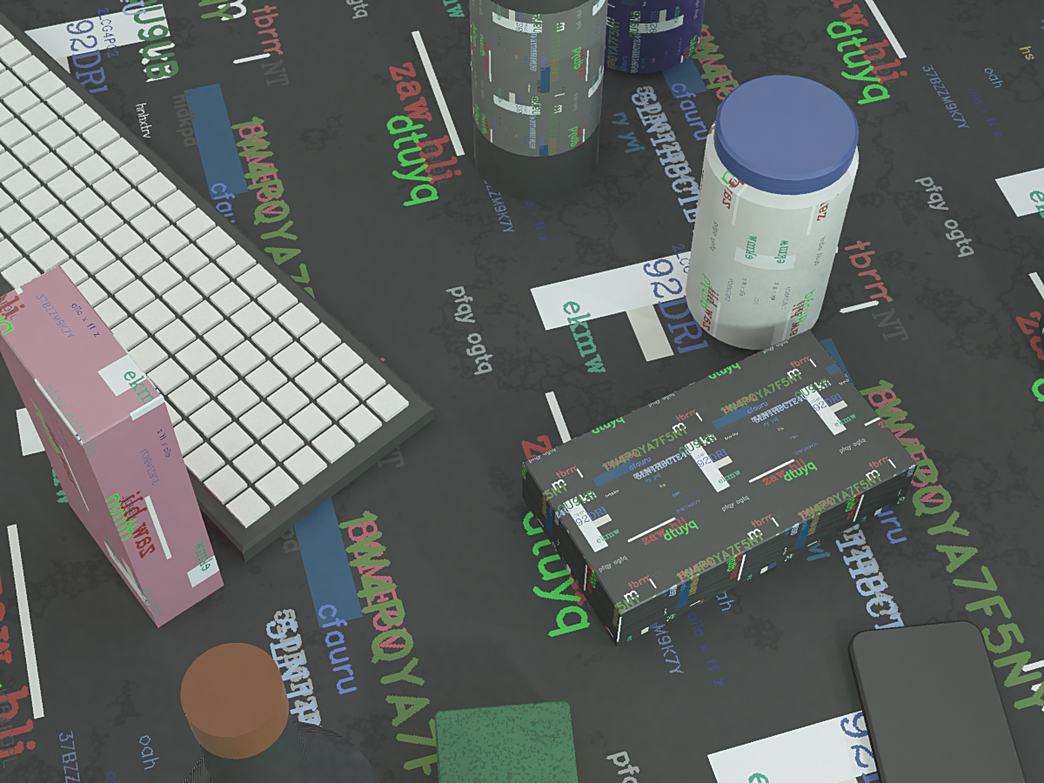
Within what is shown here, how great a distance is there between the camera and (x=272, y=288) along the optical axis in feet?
3.031

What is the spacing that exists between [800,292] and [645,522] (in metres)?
0.160

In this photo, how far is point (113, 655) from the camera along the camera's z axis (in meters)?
0.816

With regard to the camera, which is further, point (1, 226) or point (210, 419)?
point (1, 226)

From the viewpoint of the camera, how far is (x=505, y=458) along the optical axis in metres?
0.881

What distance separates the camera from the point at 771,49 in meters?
1.055

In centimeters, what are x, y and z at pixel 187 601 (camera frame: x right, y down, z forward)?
(-16.9, 10.6, 82.5)

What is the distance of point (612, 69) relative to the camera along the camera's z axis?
1045mm

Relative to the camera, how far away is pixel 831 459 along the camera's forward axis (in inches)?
32.96

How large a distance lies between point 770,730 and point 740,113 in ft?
1.004

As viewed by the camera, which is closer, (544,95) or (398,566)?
(398,566)

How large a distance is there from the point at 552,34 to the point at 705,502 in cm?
26.2

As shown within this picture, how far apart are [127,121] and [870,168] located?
18.10 inches

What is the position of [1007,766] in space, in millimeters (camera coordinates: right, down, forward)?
(230, 178, 777)

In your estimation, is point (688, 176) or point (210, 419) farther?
point (688, 176)

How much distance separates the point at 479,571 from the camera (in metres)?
0.843

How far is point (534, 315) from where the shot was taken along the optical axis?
3.068 ft

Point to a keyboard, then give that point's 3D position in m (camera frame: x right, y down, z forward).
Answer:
[190, 308], at (-0.186, -0.047, 0.920)
